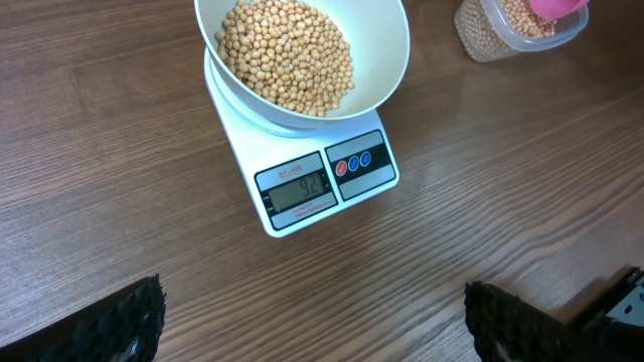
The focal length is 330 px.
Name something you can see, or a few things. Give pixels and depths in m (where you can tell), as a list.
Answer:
- white scale (327,181): 0.313 m
- white bowl (387,60): 0.282 m
- tub (483,36): 0.392 m
- pink scoop (558,5)

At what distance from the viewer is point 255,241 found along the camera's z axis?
29.8 cm

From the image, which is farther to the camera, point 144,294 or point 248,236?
point 248,236

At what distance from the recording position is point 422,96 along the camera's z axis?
0.392 meters

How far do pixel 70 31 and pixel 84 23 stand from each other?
0.013 meters

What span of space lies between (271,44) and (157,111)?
11.8 centimetres

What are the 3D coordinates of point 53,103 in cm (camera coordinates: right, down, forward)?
(-22.2, -6.5, 26.7)

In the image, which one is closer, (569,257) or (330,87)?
(330,87)

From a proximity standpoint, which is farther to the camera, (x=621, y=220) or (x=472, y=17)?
(x=621, y=220)

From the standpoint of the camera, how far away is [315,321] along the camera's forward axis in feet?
0.994

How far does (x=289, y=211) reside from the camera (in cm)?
29.7

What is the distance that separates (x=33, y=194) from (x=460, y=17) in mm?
487

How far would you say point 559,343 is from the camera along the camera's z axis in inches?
2.53

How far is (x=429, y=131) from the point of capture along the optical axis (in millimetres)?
386

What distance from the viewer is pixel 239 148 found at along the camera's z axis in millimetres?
287

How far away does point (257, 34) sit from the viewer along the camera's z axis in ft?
0.906

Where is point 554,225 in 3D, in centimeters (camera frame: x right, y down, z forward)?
(30.4, 5.8, 42.4)

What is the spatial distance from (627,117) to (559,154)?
0.605 ft
